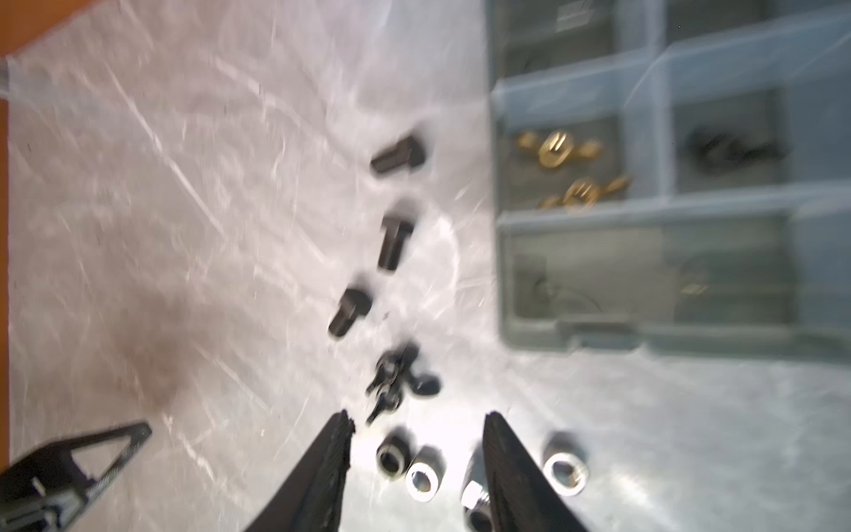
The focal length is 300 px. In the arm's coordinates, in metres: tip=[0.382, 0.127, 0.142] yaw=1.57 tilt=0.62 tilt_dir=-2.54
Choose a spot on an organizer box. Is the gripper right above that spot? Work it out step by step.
Organizer box: pixel (575, 342)
Spot straight below the gripper: (480, 339)
Error right in the image ≈ 0.055 m
Error up in the image ≈ 0.013 m
Image right, in the arm's axes = (cos(yaw), sin(yaw)) = (cos(1.57), sin(1.57)) = (0.001, 1.000)
Image up, in the arm's axes = (-sin(yaw), cos(yaw)) = (-1.000, 0.001)
Move = error right × image right + error up × image up = 0.055 × (0.001, 1.000) + 0.013 × (-1.000, 0.001) = (-0.013, 0.055) m
Target = tip + move = (0.382, 0.127) + (-0.013, 0.055) = (0.369, 0.182) m
Distance to move = √((-0.013)² + 0.055²) = 0.057 m
Lined up (within 0.02 m)? 0.057 ≥ 0.02, so no
